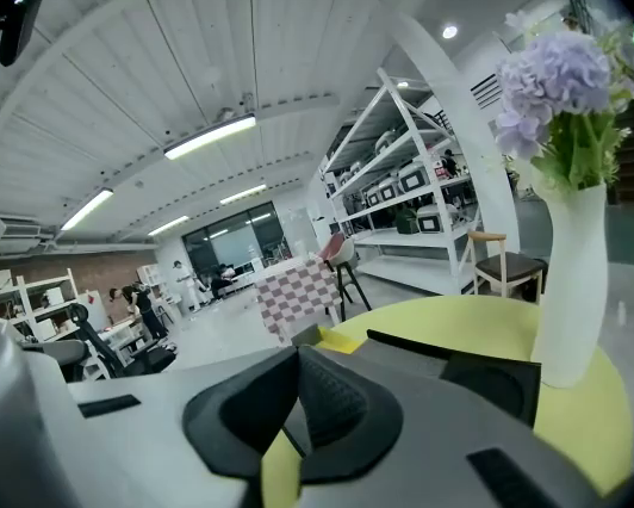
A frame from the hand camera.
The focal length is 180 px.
* **lens-to-pixel (297, 144) distance:** 3.75 m
* **pixel (454, 338) vs pixel (278, 131) nearer:** pixel (454, 338)
* **estimated depth of pixel (242, 259):** 4.77 m
* **pixel (374, 116) depth (from camera):** 1.52 m
* **pixel (379, 191) z-depth:** 2.09 m
